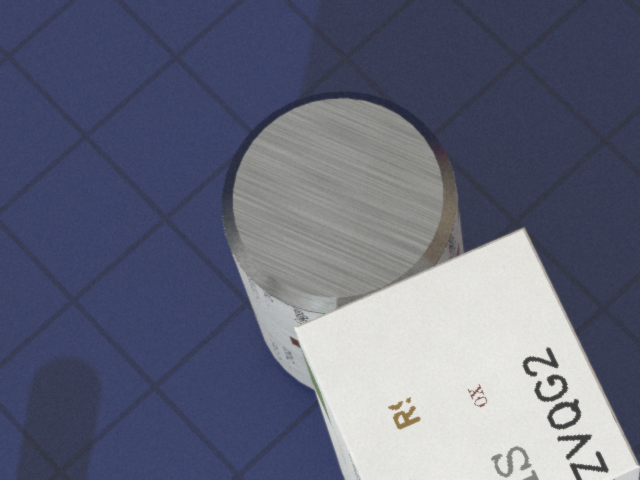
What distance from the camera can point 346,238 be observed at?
2.630 ft

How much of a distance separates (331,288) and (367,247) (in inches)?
0.68

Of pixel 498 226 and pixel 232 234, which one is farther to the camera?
pixel 498 226

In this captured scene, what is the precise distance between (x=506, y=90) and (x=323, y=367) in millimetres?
239

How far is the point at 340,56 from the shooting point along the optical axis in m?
0.941

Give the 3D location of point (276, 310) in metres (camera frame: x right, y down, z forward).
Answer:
(-0.014, 0.022, 0.817)

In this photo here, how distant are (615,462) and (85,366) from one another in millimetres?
265

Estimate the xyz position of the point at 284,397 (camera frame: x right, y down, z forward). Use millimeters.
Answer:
(-12, 55, 901)

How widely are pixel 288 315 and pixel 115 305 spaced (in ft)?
0.397

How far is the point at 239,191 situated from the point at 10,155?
0.157 meters

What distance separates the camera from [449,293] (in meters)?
0.723

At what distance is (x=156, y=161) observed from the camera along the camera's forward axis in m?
0.934

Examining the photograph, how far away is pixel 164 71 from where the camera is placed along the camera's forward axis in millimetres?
945

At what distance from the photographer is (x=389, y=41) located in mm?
941

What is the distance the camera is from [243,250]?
0.804 meters

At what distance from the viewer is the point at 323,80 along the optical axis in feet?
3.079

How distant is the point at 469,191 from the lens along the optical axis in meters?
0.920

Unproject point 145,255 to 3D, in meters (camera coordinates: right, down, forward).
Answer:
(-0.062, 0.006, 0.923)

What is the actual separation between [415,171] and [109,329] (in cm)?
15.9

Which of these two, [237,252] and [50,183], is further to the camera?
[50,183]
